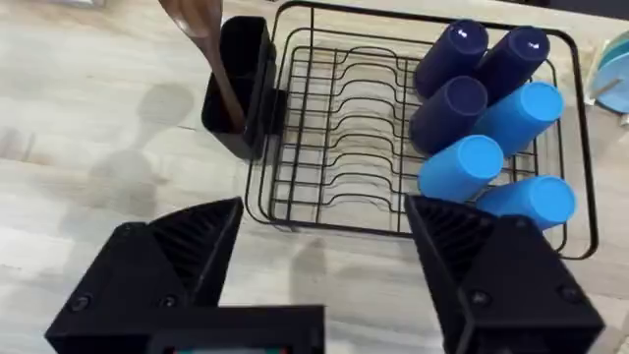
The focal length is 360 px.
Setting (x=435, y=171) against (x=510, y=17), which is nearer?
(x=435, y=171)

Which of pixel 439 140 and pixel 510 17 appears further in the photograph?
pixel 510 17

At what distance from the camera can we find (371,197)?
0.508 m

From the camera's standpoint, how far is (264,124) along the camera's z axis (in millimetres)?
468

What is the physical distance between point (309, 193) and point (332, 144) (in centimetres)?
8.2

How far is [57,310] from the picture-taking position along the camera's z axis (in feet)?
1.497

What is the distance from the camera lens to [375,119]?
21.35 inches

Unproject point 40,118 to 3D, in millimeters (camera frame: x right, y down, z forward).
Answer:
(-409, -79, 527)

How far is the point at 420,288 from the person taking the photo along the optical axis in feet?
1.565

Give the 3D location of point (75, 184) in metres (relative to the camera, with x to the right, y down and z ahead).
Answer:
(-0.341, 0.017, 0.502)

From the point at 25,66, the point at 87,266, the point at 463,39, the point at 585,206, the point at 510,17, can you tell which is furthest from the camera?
the point at 510,17

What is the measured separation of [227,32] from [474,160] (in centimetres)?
32.9

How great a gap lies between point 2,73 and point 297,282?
54.5cm

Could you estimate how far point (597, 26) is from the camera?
0.608 m

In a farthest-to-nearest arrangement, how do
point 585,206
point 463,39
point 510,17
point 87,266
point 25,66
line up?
point 510,17 → point 25,66 → point 585,206 → point 87,266 → point 463,39

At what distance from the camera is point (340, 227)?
48.6cm

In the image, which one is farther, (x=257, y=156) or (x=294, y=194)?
(x=294, y=194)

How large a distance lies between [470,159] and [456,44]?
147 millimetres

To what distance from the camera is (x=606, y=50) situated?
0.518 meters

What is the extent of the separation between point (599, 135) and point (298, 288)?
50.6cm

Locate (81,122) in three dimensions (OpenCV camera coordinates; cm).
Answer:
(-34.9, -7.3, 52.8)

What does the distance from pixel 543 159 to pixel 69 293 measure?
2.234 ft

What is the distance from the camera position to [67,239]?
1.578 feet
